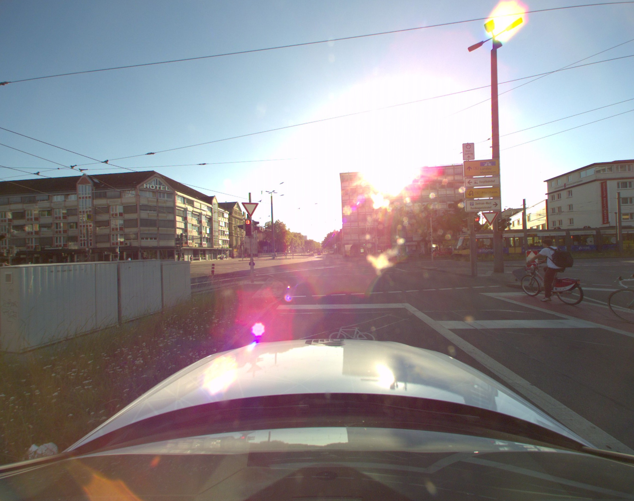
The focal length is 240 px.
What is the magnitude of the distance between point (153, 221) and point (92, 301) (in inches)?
2276

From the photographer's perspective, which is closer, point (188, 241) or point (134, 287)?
point (134, 287)

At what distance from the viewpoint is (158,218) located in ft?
170

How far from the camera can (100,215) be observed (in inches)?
1998

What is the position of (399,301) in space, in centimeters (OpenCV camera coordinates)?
(228, 151, 694)

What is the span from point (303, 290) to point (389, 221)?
42.5 m

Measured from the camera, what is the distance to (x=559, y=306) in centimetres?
612

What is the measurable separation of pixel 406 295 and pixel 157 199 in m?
59.4

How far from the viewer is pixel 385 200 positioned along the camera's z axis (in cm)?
5427

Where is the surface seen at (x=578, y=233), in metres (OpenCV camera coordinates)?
(30.82, -1.81, 28.49)

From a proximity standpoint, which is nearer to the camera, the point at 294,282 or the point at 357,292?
the point at 357,292

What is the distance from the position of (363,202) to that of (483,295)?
49006 millimetres

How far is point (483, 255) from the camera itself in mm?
24334

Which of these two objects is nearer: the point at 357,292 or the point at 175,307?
the point at 175,307

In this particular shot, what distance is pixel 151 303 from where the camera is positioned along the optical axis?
4.74 metres

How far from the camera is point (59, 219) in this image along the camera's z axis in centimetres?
5133

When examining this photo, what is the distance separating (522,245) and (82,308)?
123 ft

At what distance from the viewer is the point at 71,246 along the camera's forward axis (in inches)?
2024

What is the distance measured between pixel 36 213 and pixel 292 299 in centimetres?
7697

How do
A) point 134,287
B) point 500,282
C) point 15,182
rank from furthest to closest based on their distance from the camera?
point 15,182 > point 500,282 > point 134,287

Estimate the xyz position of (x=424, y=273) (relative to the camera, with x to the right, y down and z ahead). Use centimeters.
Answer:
(620, 145, 1434)

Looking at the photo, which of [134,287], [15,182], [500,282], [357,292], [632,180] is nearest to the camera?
[134,287]

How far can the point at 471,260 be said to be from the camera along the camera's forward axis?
2343 centimetres
